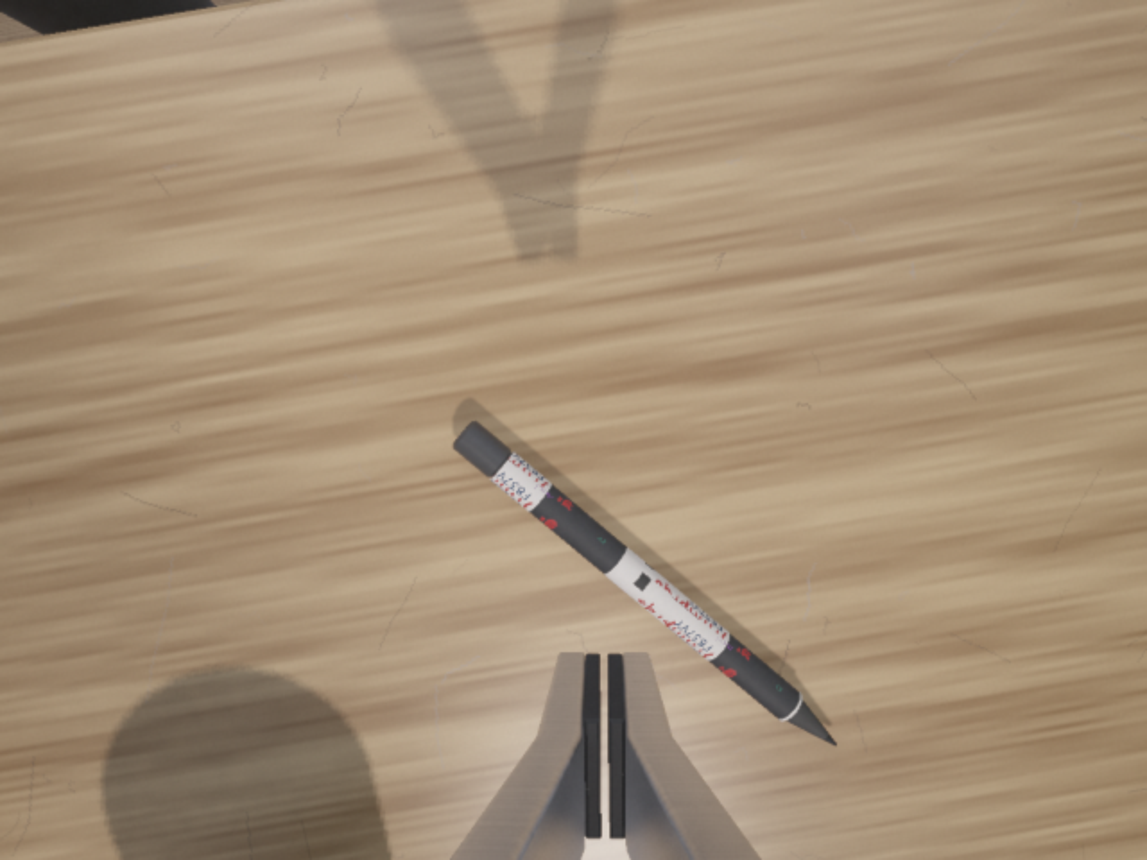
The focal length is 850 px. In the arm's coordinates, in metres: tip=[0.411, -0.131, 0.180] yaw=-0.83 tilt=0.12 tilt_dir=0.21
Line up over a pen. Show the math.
Pen: pixel (635, 577)
Going straight down, the gripper lands at: (580, 544)
Offset right in the image ~ 0.015 m
Offset up in the image ~ -0.010 m
Image right, in the arm's axes = (cos(yaw), sin(yaw)) = (cos(-0.83), sin(-0.83)) = (0.675, -0.738)
Image up, in the arm's axes = (-sin(yaw), cos(yaw)) = (0.738, 0.675)
Move = offset right * image right + offset up * image up = 0.015 * (0.675, -0.738) + (-0.010) * (0.738, 0.675) = (0.003, -0.018) m
Target = tip + move = (0.411, -0.131) + (0.003, -0.018) = (0.414, -0.149) m
Distance to move = sqrt(0.003**2 + (-0.018)**2) = 0.018 m
Lined up already (within 0.02 m)? 0.018 < 0.02, so yes
